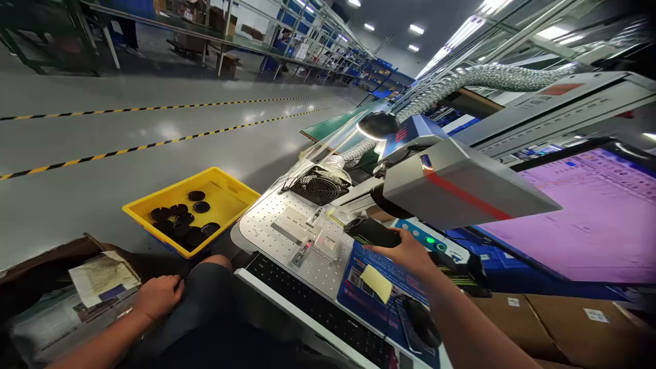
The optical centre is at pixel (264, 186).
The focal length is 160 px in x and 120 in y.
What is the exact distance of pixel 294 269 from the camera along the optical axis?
42.2 centimetres

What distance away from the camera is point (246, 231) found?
0.45m

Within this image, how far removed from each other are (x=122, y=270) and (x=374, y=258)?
30.35 inches

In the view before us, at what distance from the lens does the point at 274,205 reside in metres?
0.54

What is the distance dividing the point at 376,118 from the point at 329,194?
30.5 cm

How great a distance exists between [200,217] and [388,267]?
2.693ft

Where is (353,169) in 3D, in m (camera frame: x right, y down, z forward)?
(0.582, -0.151, 1.065)

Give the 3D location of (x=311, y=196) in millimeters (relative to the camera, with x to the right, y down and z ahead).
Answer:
(177, 44, 603)

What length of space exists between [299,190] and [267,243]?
0.28m

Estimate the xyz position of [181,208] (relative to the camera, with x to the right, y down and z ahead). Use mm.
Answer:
(-432, 147, 861)

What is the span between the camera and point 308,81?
725.0 cm

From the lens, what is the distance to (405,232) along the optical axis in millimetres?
414

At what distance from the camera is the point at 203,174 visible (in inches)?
34.75

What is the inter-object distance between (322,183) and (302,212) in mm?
146

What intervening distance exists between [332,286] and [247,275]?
23.0cm

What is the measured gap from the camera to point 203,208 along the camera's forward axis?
34.20 inches

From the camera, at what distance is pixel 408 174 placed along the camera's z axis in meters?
0.26

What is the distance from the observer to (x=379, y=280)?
49.7 cm
